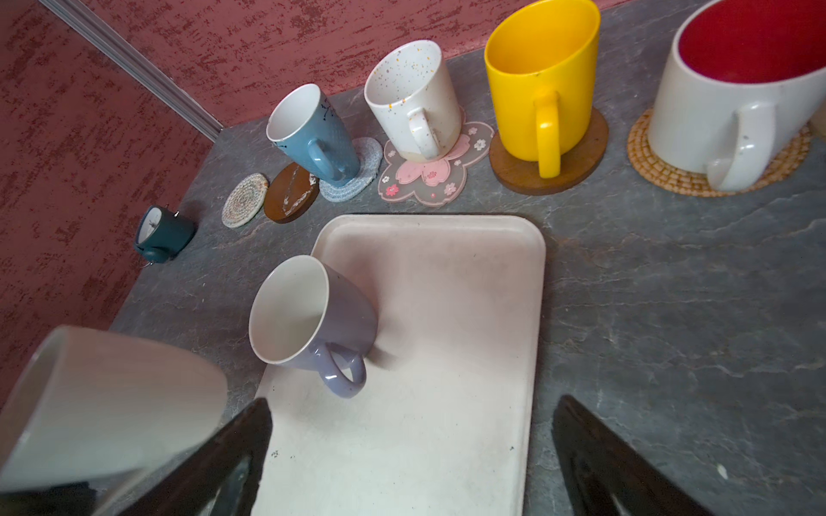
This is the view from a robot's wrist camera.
Operator: Is the gripper's aim off the plain white cup at pixel (x=426, y=115) by no more than 5 cm? Format: JSON
Robot: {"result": false}
Operator: How far apart sideways are the gripper tips and the brown disc coaster at pixel (x=517, y=174), and in what direction? Report lengths in cm. Format: JSON Positive means left.
Robot: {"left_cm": -10.9}
Operator: Is the handle at pixel (x=345, y=388) at a distance of less than 26 cm from the tips of the gripper fingers? Format: JSON
Robot: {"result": true}
Operator: How far sideways, vertically and forward or back is the tray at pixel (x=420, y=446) from the tool tip? Report lengths in cm. Format: JSON Positive means left and up and forward.
Robot: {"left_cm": -0.9, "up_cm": -15.0, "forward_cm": 8.3}
Operator: Hand frame: the brown disc coaster at pixel (x=517, y=174)'s up/down offset from the tool axis? Report lengths in cm. Format: JSON Positive means up.
Robot: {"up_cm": 2.3}
Operator: How far forward along the approach axis does the brown disc coaster at pixel (x=517, y=174) sit relative to the gripper's fingertips? Report lengths in cm. Format: JSON
Robot: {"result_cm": 23.4}
